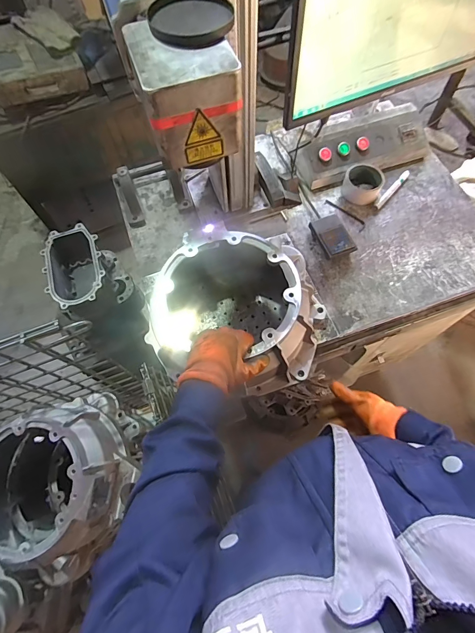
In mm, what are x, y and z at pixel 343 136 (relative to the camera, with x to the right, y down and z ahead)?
(262, -445, 846)

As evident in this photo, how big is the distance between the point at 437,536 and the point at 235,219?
2.363 feet

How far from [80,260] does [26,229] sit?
92.7 cm

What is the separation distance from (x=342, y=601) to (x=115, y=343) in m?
1.05

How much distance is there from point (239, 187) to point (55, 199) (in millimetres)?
1212

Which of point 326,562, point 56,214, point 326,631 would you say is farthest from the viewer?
point 56,214

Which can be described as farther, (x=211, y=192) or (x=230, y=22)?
(x=211, y=192)

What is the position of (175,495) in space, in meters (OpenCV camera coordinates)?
(-0.062, 0.182, 0.347)

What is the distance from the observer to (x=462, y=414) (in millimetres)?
1471

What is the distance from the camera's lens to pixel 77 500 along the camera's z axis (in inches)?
24.98

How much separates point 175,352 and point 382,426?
36.6 cm

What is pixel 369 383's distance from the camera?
5.099 ft

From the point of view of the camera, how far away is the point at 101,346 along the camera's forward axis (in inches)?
45.24

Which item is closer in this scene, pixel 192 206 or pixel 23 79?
pixel 192 206

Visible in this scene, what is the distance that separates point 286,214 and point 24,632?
3.483ft

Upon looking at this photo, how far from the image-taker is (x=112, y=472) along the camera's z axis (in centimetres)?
70.5

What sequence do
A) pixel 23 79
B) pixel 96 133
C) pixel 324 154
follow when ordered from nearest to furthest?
pixel 324 154 < pixel 23 79 < pixel 96 133

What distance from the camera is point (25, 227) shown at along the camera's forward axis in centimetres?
184.3

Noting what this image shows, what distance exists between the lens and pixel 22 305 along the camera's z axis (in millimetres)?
1719

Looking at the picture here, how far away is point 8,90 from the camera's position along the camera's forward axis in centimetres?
118.8

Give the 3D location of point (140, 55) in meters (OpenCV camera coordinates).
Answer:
(-0.098, -0.263, 0.346)

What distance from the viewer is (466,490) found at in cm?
24.6

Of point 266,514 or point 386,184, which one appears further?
point 386,184
